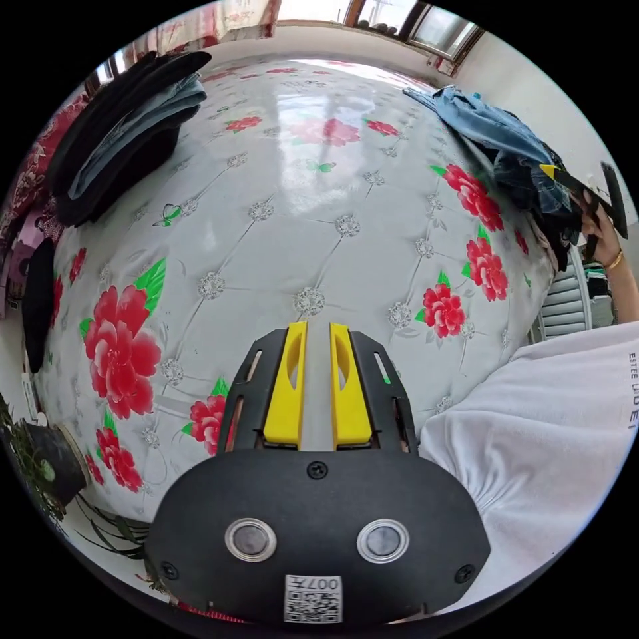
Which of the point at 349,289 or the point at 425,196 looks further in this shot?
the point at 425,196

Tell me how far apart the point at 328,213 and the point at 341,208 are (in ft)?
0.077

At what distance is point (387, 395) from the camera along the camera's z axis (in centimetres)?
7.6

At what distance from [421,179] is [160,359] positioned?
0.514 metres

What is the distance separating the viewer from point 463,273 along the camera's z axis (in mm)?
243

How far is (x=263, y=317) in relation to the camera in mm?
200

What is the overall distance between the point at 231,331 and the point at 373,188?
0.293 meters

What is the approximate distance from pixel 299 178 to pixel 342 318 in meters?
0.223

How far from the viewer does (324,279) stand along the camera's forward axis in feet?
0.700

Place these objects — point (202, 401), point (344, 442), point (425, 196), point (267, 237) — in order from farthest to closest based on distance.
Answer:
point (425, 196) > point (267, 237) > point (202, 401) > point (344, 442)

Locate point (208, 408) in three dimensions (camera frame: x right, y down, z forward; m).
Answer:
(-0.130, 0.096, 0.179)

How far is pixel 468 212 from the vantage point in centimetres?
26.9

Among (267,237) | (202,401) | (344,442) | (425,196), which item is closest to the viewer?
(344,442)

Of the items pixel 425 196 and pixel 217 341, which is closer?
pixel 217 341

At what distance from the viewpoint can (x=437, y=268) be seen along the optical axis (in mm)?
237

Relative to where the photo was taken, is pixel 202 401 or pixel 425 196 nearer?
pixel 202 401

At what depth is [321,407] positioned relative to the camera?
0.191 m

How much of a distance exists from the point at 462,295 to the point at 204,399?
0.379 meters

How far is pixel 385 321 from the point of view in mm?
215

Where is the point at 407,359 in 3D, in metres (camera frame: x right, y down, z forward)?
(0.105, 0.042, 0.212)

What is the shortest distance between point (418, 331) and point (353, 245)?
0.451 feet

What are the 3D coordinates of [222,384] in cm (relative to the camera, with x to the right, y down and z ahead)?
(-11.0, 6.6, 18.5)

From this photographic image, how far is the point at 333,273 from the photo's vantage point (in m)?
0.216
